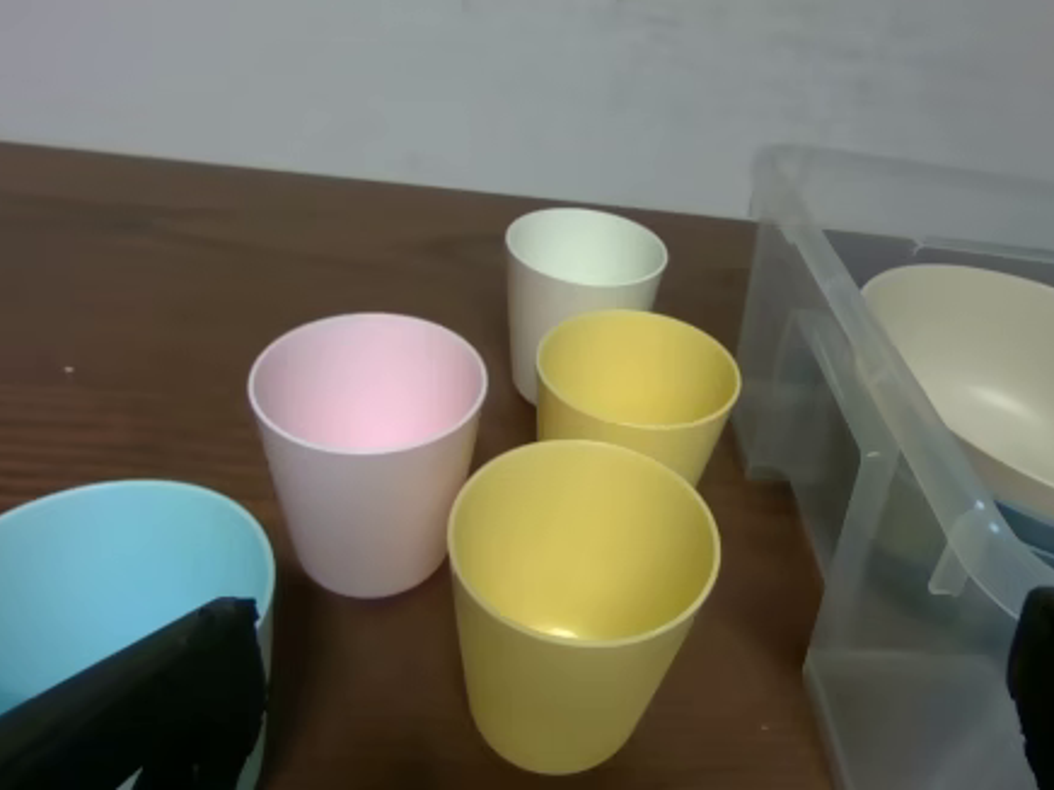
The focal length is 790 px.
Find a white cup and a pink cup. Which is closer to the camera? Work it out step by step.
White cup: pixel (586, 257), depth: about 39.0 cm
Pink cup: pixel (366, 382), depth: about 29.4 cm
Compare the depths: 29.4 < 39.0
Closer: pink cup
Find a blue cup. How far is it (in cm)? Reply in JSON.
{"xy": [102, 559], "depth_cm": 20.8}
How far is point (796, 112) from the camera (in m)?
0.581
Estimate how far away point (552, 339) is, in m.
0.292
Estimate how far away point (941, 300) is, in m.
0.365
